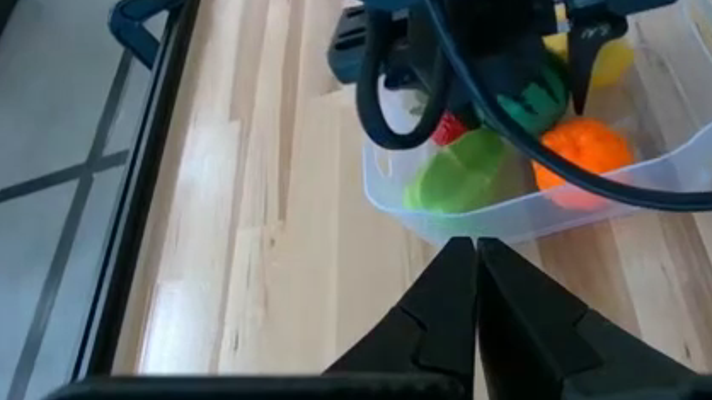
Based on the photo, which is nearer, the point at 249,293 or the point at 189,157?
the point at 249,293

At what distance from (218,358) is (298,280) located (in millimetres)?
76

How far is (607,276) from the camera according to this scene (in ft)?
0.957

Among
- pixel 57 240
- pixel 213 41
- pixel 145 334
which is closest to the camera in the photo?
pixel 145 334

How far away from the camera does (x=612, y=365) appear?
5.7 centimetres

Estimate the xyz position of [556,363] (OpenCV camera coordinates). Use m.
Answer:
(0.022, 0.018, 0.059)

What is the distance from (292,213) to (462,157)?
15.9 cm

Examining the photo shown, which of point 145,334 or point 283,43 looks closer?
point 145,334

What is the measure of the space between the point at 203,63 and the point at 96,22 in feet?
8.779

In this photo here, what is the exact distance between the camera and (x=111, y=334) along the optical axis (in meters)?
0.456

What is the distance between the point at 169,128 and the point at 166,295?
179 millimetres

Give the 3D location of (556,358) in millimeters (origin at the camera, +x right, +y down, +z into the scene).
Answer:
(22, 18, 60)

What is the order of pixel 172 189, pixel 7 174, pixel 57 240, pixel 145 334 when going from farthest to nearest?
1. pixel 7 174
2. pixel 57 240
3. pixel 172 189
4. pixel 145 334

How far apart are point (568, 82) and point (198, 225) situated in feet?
1.039

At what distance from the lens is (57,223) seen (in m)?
2.242

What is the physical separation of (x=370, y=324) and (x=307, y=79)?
24.1cm

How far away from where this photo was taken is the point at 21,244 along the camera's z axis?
2290mm

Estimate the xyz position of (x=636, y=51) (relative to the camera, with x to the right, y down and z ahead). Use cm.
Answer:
(18.8, -10.0, 34.4)

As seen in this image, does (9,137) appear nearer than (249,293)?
No

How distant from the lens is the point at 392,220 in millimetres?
384

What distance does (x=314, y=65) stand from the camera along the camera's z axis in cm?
50.4

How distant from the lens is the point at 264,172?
46.8 cm

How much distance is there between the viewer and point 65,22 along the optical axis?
3046 millimetres
